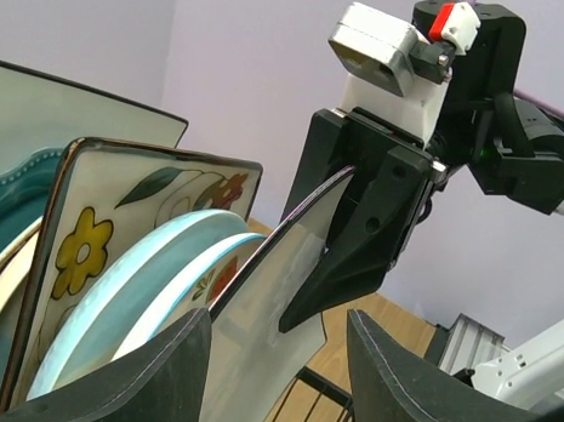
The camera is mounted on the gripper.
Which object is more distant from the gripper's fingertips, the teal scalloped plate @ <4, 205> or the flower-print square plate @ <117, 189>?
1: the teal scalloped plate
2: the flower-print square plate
1: the teal scalloped plate
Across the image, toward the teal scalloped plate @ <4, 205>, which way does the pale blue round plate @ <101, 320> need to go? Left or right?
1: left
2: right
1: left
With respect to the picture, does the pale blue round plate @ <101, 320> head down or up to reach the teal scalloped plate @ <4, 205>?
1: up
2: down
1: up
